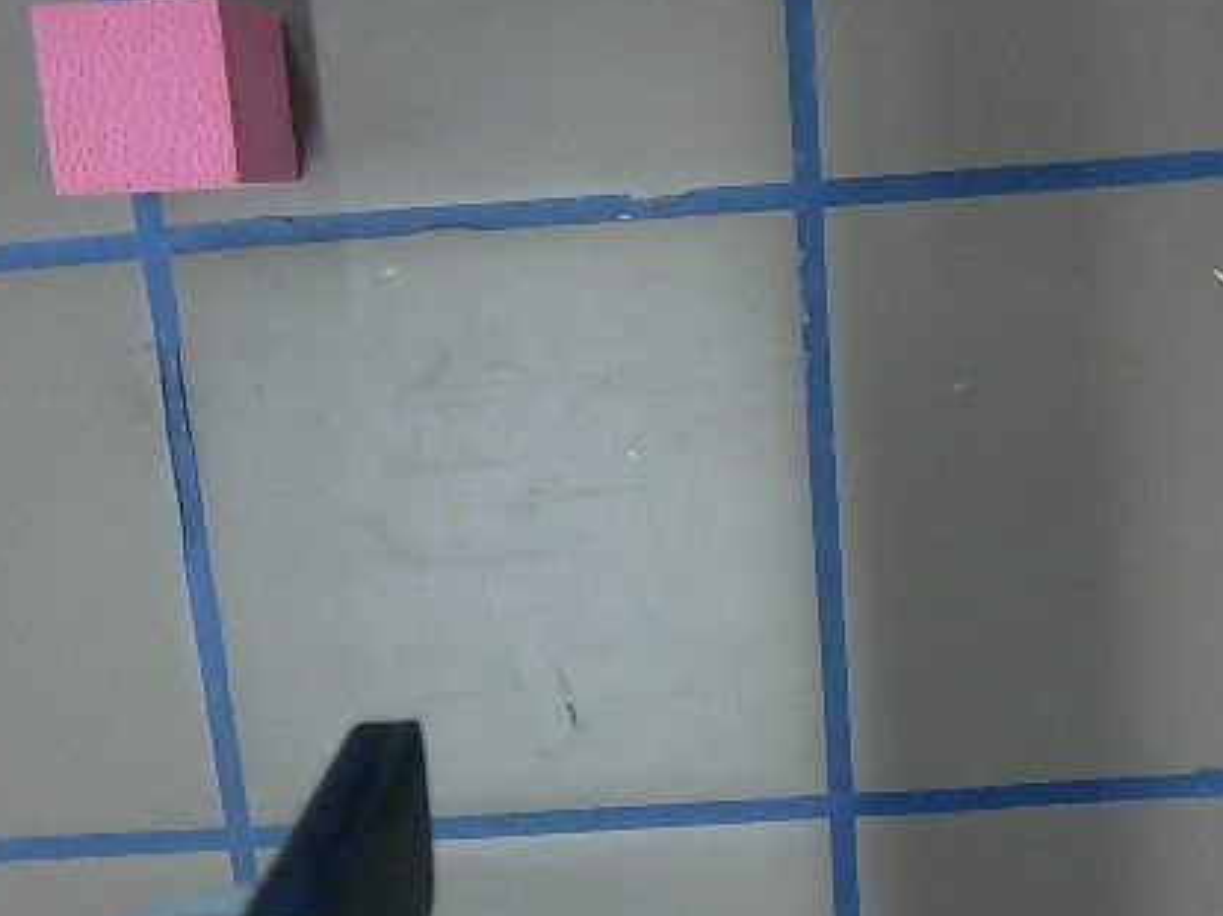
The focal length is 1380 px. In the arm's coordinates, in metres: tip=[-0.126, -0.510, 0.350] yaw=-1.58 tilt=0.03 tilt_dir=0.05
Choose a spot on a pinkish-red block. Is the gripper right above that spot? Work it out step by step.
Pinkish-red block: pixel (160, 93)
Going straight down, the gripper lands at: (797, 338)
Error right in the image ≈ -0.201 m
Error up in the image ≈ 0.089 m
Image right, in the arm's axes = (cos(yaw), sin(yaw)) = (cos(-1.58), sin(-1.58)) = (-0.009, -1.000)
Image up, in the arm's axes = (-sin(yaw), cos(yaw)) = (1.000, -0.009)
Move = error right × image right + error up × image up = -0.201 × (-0.009, -1.000) + 0.089 × (1.000, -0.009) = (0.091, 0.200) m
New position = tip + move = (-0.126, -0.510) + (0.091, 0.200) = (-0.035, -0.310) m
Distance to move = √(0.091² + 0.200²) = 0.220 m
Lined up (within 0.02 m)? 0.220 ≥ 0.02, so no
